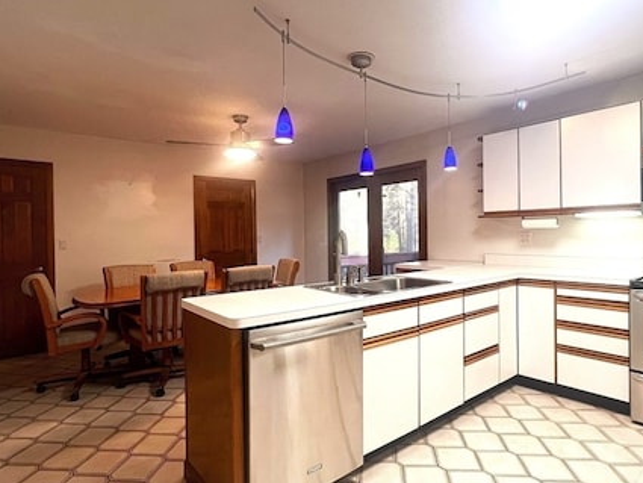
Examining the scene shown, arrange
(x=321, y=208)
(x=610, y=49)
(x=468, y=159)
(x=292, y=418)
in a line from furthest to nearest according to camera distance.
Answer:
(x=321, y=208)
(x=468, y=159)
(x=610, y=49)
(x=292, y=418)

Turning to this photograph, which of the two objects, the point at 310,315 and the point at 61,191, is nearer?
the point at 310,315

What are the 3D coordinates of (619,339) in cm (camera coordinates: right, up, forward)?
(196, -65, 249)

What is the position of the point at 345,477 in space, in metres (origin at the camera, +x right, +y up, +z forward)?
(0.13, -1.20, 2.07)

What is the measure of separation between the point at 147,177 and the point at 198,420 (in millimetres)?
3901

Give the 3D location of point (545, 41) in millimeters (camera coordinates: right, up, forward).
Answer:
(1352, 1199, 2322)

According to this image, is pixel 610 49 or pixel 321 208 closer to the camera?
pixel 610 49

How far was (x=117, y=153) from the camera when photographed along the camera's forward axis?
4990mm

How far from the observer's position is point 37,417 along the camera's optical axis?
296cm

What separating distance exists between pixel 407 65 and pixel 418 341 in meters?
1.83

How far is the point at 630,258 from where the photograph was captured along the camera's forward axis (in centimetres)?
284

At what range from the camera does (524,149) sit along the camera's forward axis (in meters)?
3.23

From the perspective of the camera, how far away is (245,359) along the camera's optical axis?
1654 millimetres

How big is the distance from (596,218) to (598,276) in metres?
0.61

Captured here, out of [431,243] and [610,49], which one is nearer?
[610,49]

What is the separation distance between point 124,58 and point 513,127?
3143 millimetres

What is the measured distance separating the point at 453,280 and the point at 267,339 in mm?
1399

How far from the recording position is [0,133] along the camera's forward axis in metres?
4.40

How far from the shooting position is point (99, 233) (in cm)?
489

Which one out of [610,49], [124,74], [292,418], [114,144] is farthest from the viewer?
[114,144]

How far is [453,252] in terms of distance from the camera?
423 centimetres

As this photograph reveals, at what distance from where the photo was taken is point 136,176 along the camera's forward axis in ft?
16.8

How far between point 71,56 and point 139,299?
177 centimetres
